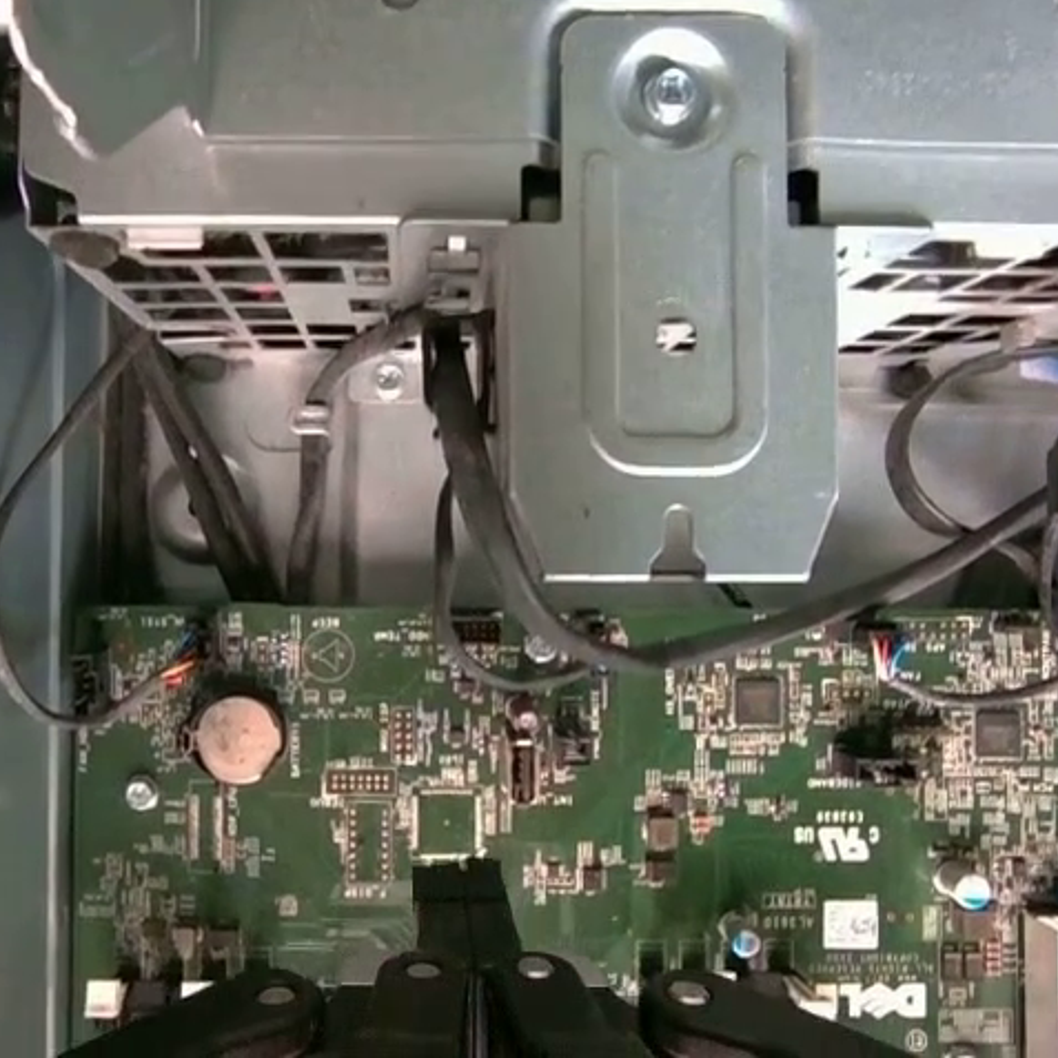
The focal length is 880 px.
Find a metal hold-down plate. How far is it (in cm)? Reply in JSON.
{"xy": [666, 369], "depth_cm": 12.8}
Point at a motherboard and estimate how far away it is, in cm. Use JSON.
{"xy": [755, 812], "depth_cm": 20.8}
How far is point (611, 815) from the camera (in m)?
0.21
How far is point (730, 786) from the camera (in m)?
0.21
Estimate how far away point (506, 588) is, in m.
0.14
